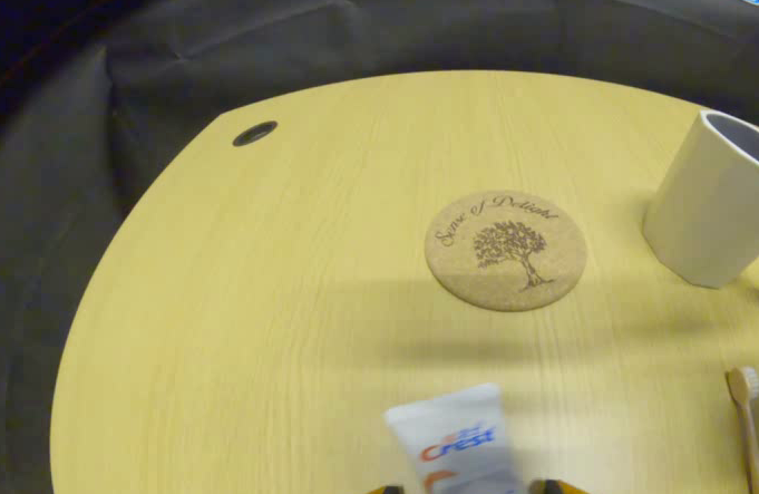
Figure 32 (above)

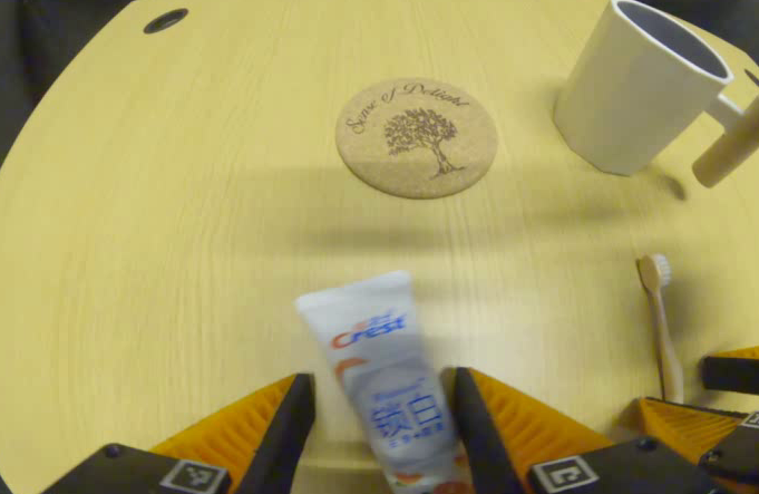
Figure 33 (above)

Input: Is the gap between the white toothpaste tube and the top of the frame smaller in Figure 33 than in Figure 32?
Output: yes
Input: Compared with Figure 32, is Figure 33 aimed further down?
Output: yes
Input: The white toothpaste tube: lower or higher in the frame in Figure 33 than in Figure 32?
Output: higher
